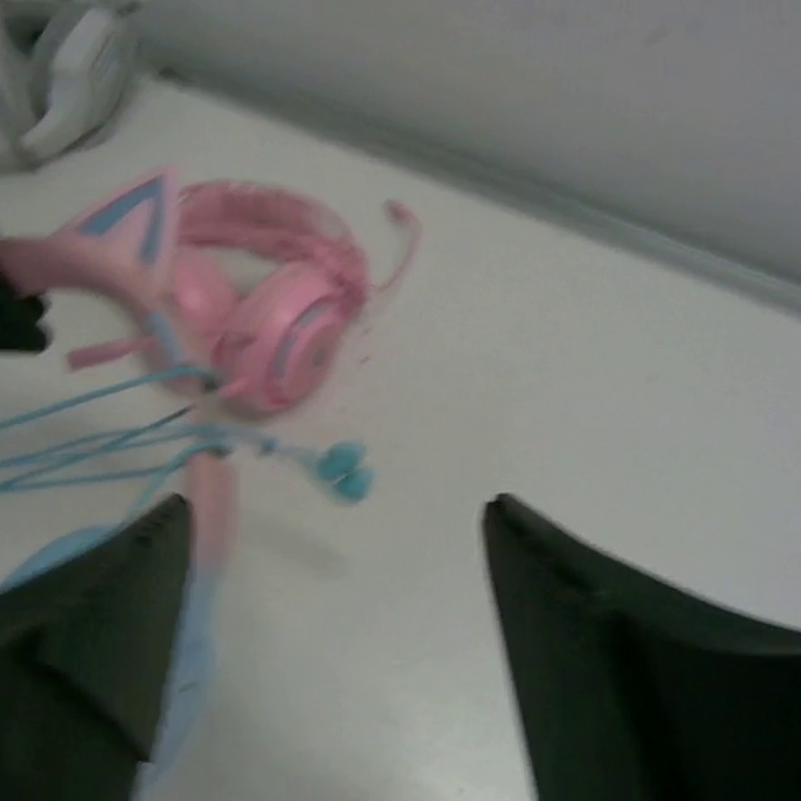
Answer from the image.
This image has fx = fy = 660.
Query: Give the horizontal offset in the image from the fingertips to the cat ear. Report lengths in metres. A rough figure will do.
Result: 0.07 m left
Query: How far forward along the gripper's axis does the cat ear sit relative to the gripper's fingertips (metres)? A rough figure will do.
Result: 0.12 m
